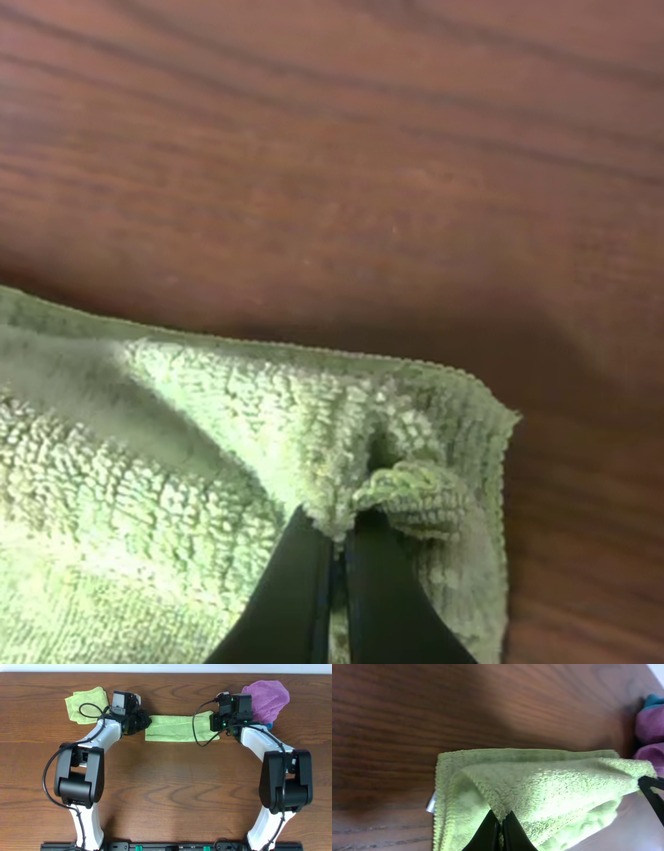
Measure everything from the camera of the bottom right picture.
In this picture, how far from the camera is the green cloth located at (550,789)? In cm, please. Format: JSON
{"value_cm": 13.8}
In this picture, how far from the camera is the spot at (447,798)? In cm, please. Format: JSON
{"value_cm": 11.8}
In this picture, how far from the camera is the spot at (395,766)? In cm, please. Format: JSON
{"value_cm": 10.3}
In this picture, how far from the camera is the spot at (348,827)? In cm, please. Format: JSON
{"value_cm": 9.1}
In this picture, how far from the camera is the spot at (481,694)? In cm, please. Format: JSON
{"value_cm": 13.6}
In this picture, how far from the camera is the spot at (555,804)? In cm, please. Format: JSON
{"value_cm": 14.4}
